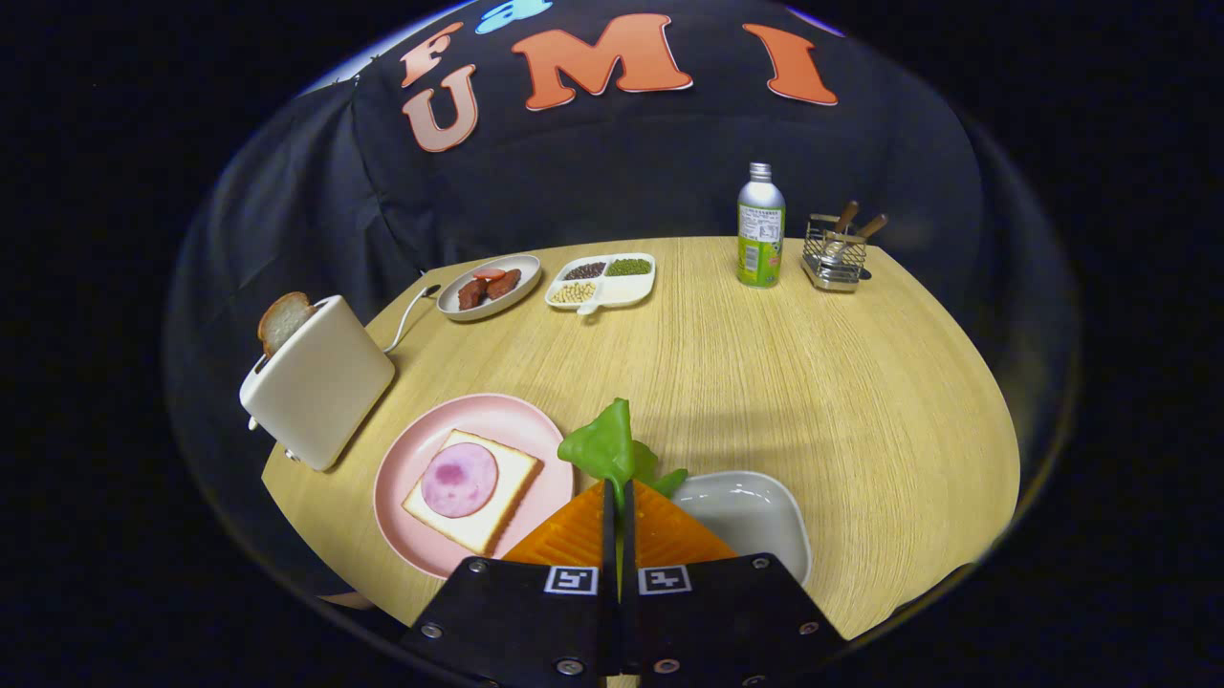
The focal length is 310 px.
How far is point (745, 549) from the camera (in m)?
0.15
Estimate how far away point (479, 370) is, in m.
0.36
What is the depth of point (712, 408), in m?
0.26
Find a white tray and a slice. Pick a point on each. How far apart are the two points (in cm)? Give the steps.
White tray: pixel (622, 290), depth ~ 42.4 cm
Slice: pixel (473, 528), depth ~ 18.1 cm
Gap across the image ~ 27.6 cm
Depth gap = 42.4 - 18.1 = 24.3 cm
Total distance = sqrt(gap across the image**2 + depth gap**2) = sqrt(27.6**2 + 24.3**2) = 36.8 cm
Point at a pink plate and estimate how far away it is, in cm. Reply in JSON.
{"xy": [494, 417], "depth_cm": 27.5}
